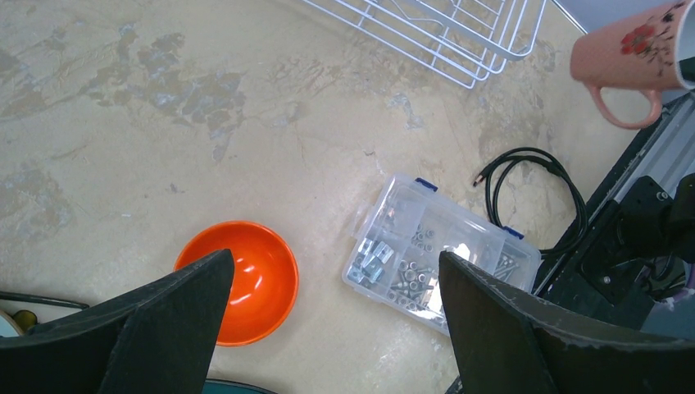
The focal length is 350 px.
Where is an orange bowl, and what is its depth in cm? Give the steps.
Location: (266, 274)
Opposite edges: (213, 226), (273, 330)
Span in the image = √((273 − 213)² + (330 − 226)²) = 120 px
Actual span ≈ 11.0 cm
Depth = focal length × actual span / span in the image = 350 × 11.0 / 120 = 32.1 cm
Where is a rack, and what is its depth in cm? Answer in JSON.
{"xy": [486, 25], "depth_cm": 50.2}
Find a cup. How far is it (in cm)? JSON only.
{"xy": [633, 55], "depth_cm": 33.0}
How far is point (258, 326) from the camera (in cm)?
32.8
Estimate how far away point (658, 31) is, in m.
0.31
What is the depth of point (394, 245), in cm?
40.5
